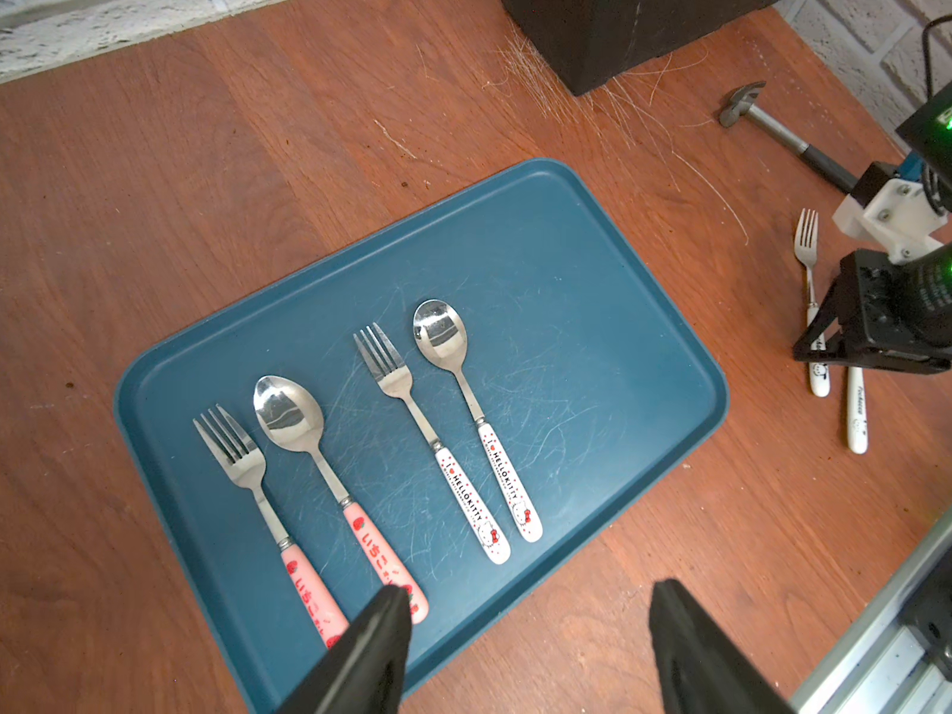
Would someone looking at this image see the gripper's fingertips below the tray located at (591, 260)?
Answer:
Yep.
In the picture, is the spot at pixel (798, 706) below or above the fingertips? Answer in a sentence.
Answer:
In the picture, the spot at pixel (798, 706) is below the fingertips.
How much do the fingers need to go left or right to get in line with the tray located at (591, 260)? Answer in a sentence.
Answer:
The lateral shift required before the jaws line up with the tray located at (591, 260) is 4.9 centimeters to the right.
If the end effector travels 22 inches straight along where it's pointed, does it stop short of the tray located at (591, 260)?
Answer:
Nope
